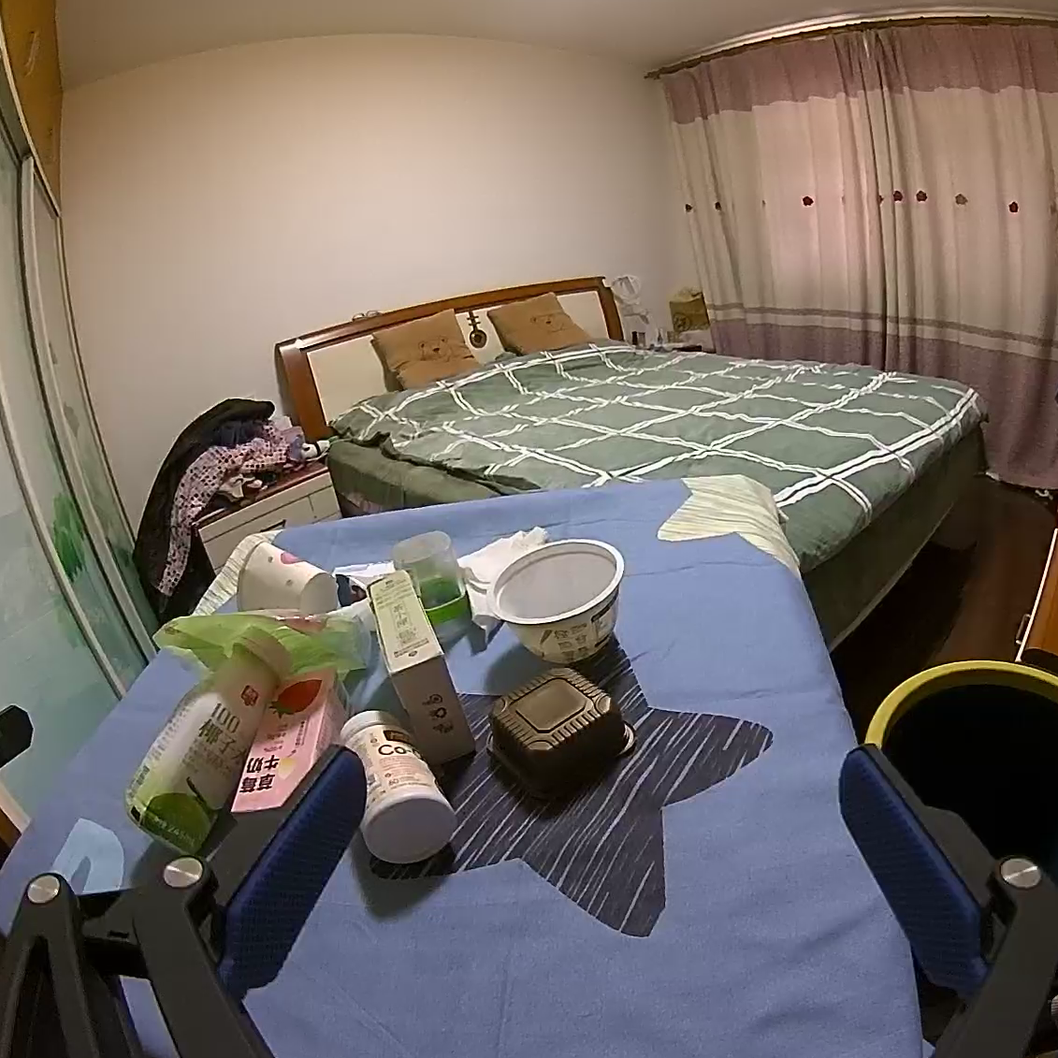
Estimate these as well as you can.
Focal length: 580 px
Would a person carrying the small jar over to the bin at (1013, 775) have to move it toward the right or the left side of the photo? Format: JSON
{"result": "right"}
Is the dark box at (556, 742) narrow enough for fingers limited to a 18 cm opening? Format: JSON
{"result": true}
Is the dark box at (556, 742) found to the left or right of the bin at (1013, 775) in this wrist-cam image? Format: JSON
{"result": "left"}
